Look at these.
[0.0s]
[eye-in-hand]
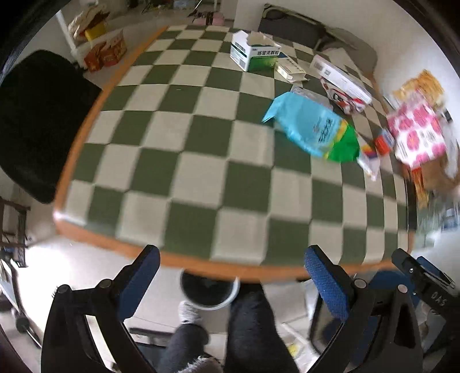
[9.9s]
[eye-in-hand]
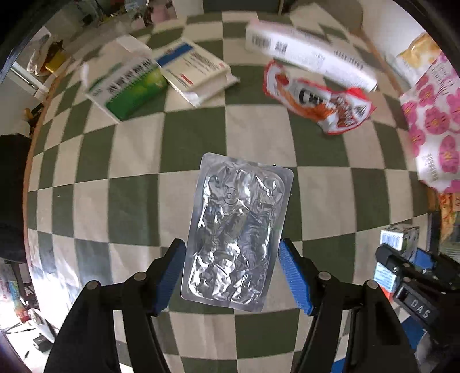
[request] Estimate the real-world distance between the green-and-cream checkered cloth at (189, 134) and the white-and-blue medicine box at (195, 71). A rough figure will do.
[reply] Approximately 105 mm.
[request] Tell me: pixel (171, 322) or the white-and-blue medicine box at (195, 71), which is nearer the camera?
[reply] Pixel (171, 322).
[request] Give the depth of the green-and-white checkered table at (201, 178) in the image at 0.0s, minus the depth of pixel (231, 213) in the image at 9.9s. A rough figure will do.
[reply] 152 mm.
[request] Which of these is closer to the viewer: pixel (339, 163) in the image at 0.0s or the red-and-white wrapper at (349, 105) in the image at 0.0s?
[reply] Pixel (339, 163) in the image at 0.0s.
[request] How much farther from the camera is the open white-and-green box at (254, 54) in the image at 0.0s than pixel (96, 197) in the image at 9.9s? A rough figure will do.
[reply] 113 mm.
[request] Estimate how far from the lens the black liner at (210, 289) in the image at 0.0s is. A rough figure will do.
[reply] Approximately 769 mm.
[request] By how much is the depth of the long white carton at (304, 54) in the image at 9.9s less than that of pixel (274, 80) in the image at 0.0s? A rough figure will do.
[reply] 131 mm.
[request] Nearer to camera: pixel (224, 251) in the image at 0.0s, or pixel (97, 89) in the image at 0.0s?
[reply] Pixel (224, 251) in the image at 0.0s.
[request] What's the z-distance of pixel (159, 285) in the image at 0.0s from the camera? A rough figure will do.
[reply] Approximately 853 mm.
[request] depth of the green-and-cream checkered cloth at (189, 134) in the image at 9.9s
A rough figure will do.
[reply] Approximately 209 mm.
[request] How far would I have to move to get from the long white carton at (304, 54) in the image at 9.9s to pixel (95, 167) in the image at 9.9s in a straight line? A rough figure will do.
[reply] Approximately 396 mm.
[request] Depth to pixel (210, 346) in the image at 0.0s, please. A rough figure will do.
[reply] Approximately 771 mm.
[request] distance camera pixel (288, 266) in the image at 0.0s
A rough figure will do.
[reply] Approximately 267 mm.
